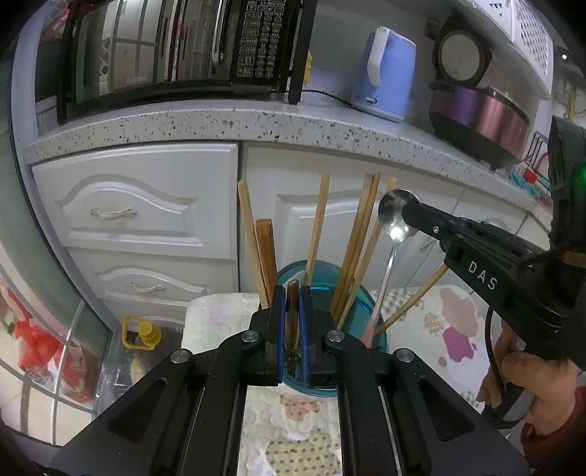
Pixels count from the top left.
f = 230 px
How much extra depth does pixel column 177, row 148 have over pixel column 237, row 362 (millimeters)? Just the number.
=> 186
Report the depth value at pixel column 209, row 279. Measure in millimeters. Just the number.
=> 439
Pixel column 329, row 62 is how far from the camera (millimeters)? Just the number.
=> 539
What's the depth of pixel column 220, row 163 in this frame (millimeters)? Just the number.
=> 277
